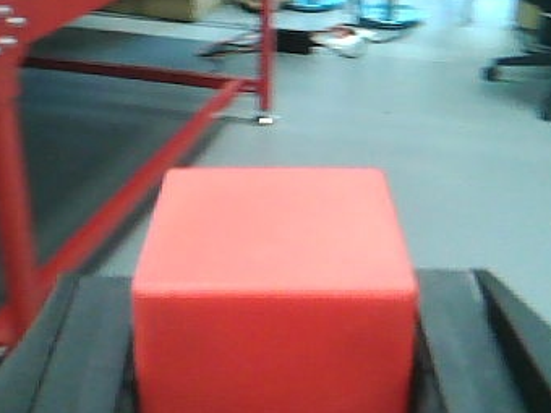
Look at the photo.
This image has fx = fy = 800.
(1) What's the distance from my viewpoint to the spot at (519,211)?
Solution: 213 centimetres.
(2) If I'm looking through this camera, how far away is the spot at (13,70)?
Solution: 125 centimetres.
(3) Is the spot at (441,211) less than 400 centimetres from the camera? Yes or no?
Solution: Yes.
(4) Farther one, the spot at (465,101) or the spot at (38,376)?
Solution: The spot at (465,101).
